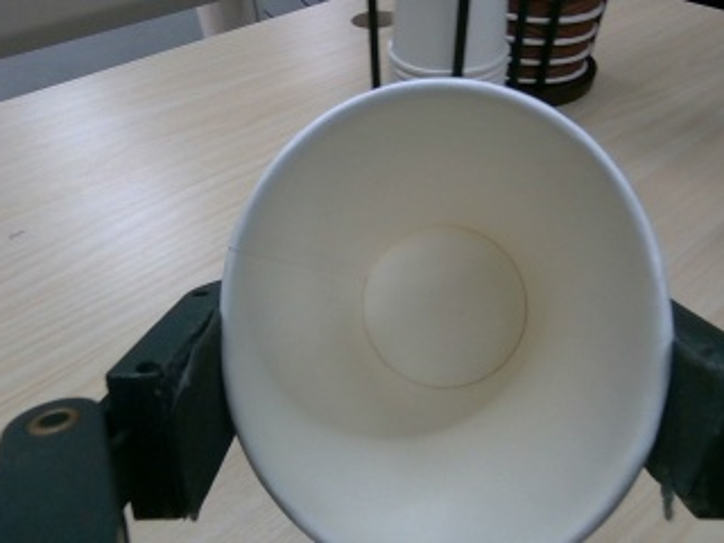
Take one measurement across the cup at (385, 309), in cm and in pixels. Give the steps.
Real size ≈ 7.3 cm
Opposite edges: (220, 309), (668, 309)
Size in pixels = 668 − 220 = 448 px
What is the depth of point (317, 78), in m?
0.429
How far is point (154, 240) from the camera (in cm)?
29.2
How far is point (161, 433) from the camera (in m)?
0.067
